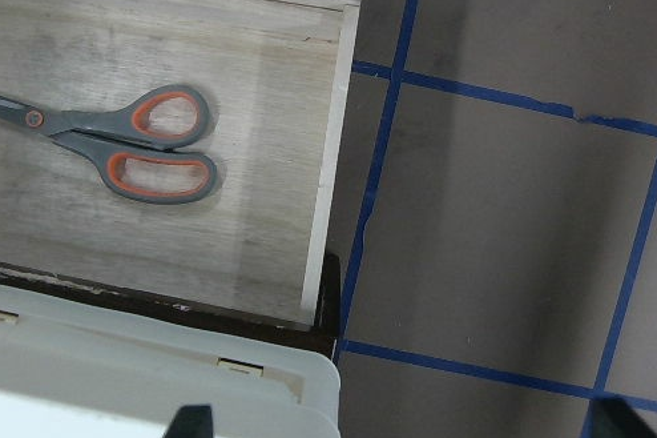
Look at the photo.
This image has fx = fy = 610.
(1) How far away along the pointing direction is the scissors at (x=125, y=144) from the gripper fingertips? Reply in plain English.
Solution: The axial distance from the jaws to the scissors at (x=125, y=144) is 25.2 cm.
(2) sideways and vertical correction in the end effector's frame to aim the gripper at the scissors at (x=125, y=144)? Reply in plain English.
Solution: In the end effector's frame, pointing the fingers straight at the scissors at (x=125, y=144) calls for a shift of 16.1 cm left and 6.4 cm up.
